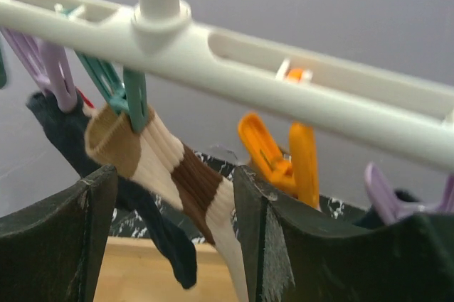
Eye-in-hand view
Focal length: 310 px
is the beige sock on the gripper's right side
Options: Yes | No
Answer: No
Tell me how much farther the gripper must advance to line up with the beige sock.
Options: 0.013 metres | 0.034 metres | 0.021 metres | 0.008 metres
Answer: 0.034 metres
